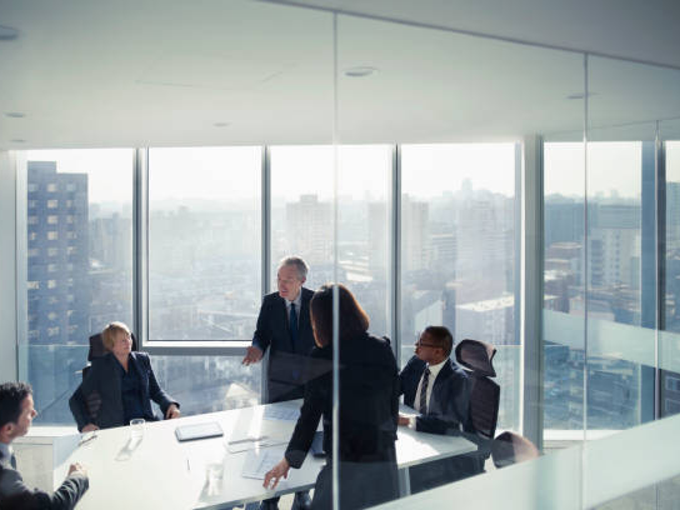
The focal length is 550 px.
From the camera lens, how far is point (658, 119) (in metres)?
3.56

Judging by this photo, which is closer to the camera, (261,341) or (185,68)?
(185,68)

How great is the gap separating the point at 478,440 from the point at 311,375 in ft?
3.04

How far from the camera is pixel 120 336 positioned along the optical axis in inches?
131

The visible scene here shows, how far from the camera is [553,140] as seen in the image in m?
3.19

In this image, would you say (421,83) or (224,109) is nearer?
(421,83)

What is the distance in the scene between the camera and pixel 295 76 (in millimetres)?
2624

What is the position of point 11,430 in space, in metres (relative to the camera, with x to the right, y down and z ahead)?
(-1.00, 0.53, 1.66)

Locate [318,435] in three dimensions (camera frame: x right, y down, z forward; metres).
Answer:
(-0.10, 0.79, 2.44)

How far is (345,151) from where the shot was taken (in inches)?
95.3

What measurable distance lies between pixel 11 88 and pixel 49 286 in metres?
1.20

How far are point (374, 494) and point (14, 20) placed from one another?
2.33m

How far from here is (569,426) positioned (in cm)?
328

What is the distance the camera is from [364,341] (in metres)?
2.45

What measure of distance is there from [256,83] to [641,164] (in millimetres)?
2451

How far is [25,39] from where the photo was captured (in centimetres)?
207

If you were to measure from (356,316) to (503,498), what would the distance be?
137cm

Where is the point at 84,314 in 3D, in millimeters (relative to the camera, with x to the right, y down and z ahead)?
(-1114, 259, 2386)

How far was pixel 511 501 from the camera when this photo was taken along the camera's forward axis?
2.98m

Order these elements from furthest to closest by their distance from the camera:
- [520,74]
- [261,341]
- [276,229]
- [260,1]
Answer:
[276,229]
[261,341]
[520,74]
[260,1]

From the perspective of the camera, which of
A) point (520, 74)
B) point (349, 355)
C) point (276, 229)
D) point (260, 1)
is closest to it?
point (260, 1)

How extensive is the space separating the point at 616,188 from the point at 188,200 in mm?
3309

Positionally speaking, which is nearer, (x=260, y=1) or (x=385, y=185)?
(x=260, y=1)
